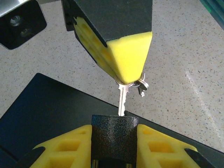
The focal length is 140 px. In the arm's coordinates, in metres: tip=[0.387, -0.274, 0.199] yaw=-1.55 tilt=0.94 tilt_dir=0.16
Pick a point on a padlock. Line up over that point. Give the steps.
Padlock: at (115, 136)
Going straight down, the gripper lands at: (113, 133)
Offset right in the picture ≈ 0.003 m
Offset up in the picture ≈ -0.003 m
Picture right, in the arm's axes = (cos(yaw), sin(yaw)) = (cos(-1.55), sin(-1.55)) = (0.021, -1.000)
Picture up, in the arm's axes = (-sin(yaw), cos(yaw)) = (1.000, 0.021)
Move = offset right * picture right + offset up * picture up = 0.003 * (0.021, -1.000) + (-0.003) * (1.000, 0.021) = (-0.003, -0.003) m
Target = tip + move = (0.387, -0.274) + (-0.003, -0.003) = (0.384, -0.277) m
Distance to move = sqrt((-0.003)^2 + (-0.003)^2) = 0.004 m
Lined up before the move (within 0.02 m)? 0.004 < 0.02, so yes
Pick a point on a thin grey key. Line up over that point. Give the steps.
Thin grey key: at (122, 99)
Going straight down, the gripper lands at: (113, 133)
Offset right in the picture ≈ 0.007 m
Offset up in the picture ≈ 0.025 m
Picture right, in the arm's axes = (cos(yaw), sin(yaw)) = (cos(-1.55), sin(-1.55)) = (0.021, -1.000)
Picture up, in the arm's axes = (-sin(yaw), cos(yaw)) = (1.000, 0.021)
Move = offset right * picture right + offset up * picture up = 0.007 * (0.021, -1.000) + 0.025 * (1.000, 0.021) = (0.025, -0.006) m
Target = tip + move = (0.387, -0.274) + (0.025, -0.006) = (0.412, -0.280) m
Distance to move = sqrt(0.025^2 + (-0.006)^2) = 0.026 m
Lined up before the move (within 0.02 m)? 0.026 >= 0.02, so no
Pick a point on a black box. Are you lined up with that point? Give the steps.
Black box: at (46, 115)
Going straight down, the gripper lands at: (113, 133)
Offset right in the picture ≈ -0.062 m
Offset up in the picture ≈ 0.016 m
Picture right, in the arm's axes = (cos(yaw), sin(yaw)) = (cos(-1.55), sin(-1.55)) = (0.021, -1.000)
Picture up, in the arm's axes = (-sin(yaw), cos(yaw)) = (1.000, 0.021)
Move = offset right * picture right + offset up * picture up = -0.062 * (0.021, -1.000) + 0.016 * (1.000, 0.021) = (0.015, 0.062) m
Target = tip + move = (0.387, -0.274) + (0.015, 0.062) = (0.402, -0.212) m
Distance to move = sqrt(0.015^2 + 0.062^2) = 0.064 m
Lined up (within 0.02 m)? 0.064 >= 0.02, so no
